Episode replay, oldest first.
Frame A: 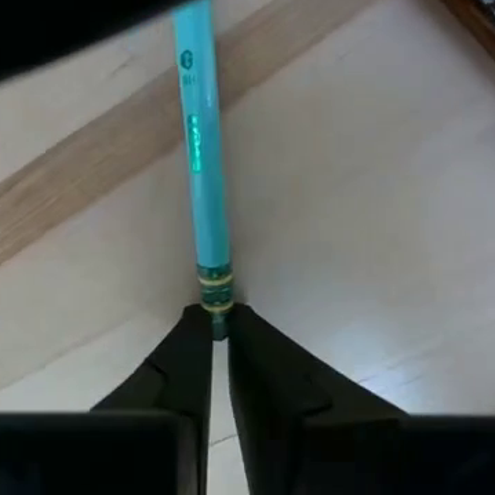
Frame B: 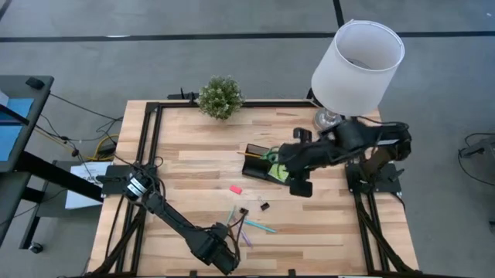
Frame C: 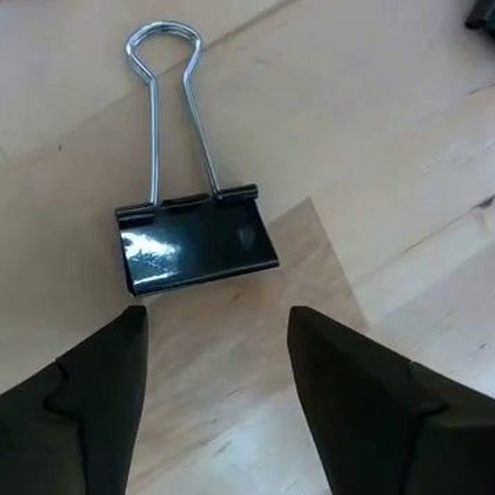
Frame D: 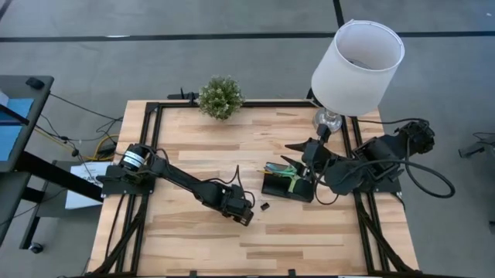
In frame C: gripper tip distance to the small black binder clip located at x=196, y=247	0.023 m
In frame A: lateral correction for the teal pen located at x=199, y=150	0.007 m to the left
